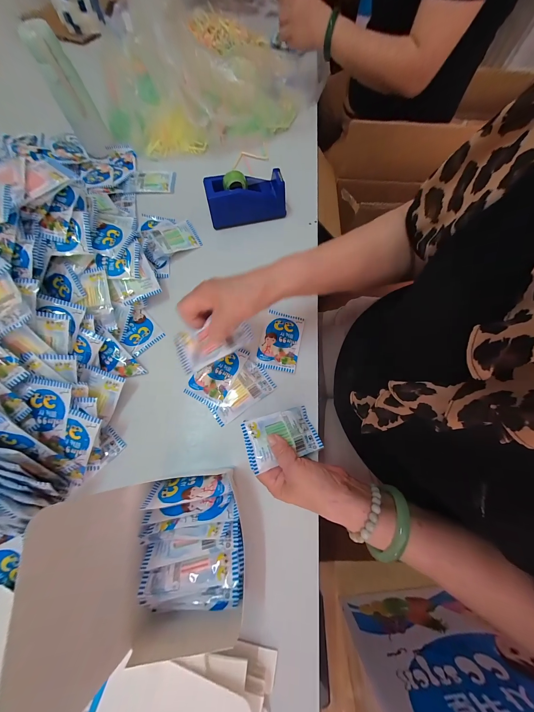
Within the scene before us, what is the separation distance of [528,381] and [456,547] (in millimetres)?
194

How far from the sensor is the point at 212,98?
502mm

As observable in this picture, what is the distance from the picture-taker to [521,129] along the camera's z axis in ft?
0.626

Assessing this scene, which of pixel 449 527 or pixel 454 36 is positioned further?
pixel 454 36

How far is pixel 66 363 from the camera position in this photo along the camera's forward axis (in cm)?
33.7

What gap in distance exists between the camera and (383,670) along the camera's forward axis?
1.085ft

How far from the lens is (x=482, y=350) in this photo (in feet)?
0.566

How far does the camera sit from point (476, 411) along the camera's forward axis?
0.186 metres

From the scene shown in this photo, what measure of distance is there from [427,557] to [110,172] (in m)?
0.827

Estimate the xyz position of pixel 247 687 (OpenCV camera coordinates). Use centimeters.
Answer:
(-1.9, 32.9, 24.4)

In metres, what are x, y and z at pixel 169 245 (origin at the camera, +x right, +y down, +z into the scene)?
(-0.180, -0.205, 0.455)

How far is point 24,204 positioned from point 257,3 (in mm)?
919

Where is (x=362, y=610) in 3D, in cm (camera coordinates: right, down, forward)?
(17.3, 46.0, 44.6)

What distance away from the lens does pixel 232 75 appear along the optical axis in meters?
0.471

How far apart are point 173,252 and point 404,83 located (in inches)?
25.58

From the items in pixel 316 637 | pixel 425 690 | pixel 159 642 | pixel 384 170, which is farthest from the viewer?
pixel 384 170

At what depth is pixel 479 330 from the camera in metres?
0.176

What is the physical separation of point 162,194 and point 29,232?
0.900ft

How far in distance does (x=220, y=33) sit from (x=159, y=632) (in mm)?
1269

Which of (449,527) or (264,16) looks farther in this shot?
(264,16)

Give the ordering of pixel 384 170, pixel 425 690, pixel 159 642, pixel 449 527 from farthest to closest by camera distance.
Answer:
1. pixel 384 170
2. pixel 425 690
3. pixel 449 527
4. pixel 159 642

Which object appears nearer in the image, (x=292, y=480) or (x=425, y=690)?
(x=292, y=480)

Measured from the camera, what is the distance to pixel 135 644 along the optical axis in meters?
0.230
